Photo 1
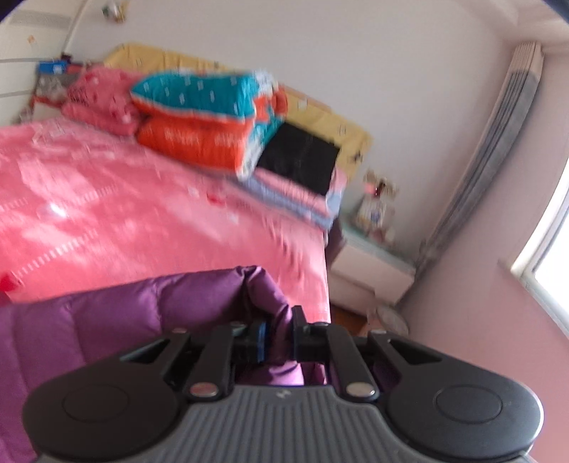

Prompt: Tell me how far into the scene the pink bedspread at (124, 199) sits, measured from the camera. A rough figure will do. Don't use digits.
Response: sixty-four centimetres

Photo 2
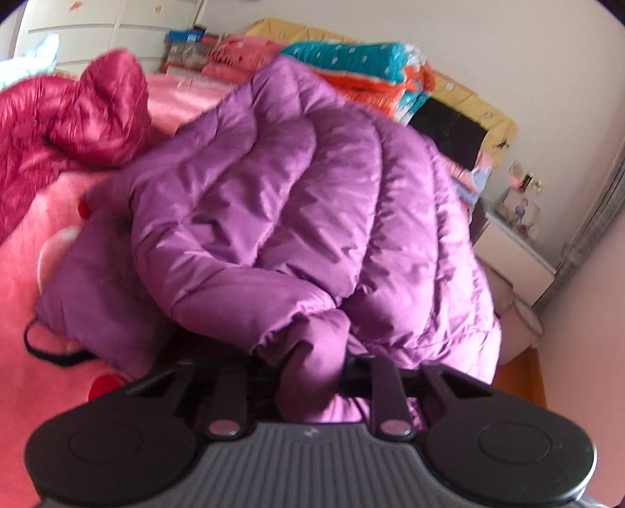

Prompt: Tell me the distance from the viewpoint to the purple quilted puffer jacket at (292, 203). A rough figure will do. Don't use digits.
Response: seventeen centimetres

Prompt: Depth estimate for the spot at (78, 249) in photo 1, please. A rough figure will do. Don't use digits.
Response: forty-two centimetres

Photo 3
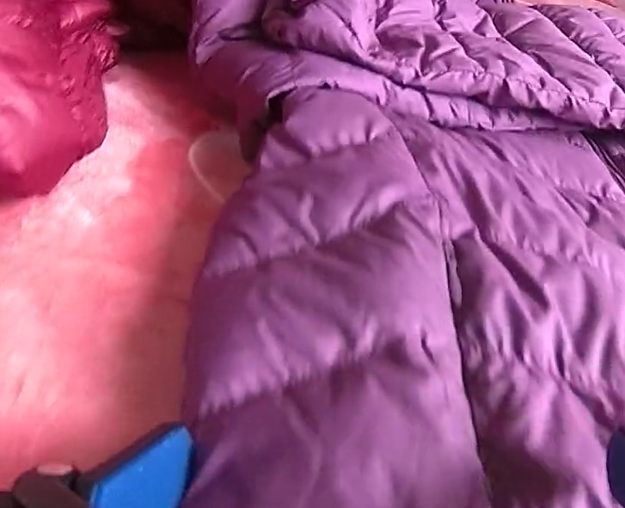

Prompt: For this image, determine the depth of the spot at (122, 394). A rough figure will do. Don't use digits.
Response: nineteen centimetres

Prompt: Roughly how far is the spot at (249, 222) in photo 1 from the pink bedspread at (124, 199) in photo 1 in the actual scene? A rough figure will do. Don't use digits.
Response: forty-four centimetres

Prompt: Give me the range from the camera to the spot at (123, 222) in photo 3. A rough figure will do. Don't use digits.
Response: twenty-six centimetres

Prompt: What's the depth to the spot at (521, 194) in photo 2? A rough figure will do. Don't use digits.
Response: one hundred thirty-two centimetres

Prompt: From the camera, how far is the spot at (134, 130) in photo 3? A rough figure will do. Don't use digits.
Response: thirty-three centimetres

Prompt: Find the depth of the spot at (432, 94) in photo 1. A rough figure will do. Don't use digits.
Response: one hundred twenty-four centimetres

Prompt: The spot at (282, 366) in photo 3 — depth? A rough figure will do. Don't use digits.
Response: sixteen centimetres

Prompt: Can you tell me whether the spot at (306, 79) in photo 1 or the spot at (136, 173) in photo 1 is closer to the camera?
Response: the spot at (136, 173) in photo 1

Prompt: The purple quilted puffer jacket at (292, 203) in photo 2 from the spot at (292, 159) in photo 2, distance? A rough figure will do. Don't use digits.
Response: five centimetres

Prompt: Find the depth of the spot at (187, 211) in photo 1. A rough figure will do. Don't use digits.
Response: seventy-eight centimetres

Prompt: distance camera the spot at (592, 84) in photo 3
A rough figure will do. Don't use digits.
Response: thirty-four centimetres

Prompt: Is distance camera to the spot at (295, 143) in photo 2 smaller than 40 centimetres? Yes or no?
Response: yes

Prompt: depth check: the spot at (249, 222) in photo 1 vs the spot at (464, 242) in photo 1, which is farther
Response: the spot at (464, 242) in photo 1

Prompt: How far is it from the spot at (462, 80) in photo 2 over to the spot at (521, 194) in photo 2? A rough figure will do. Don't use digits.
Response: seventy-four centimetres

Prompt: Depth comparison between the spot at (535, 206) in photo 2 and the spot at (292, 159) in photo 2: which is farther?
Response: the spot at (535, 206) in photo 2

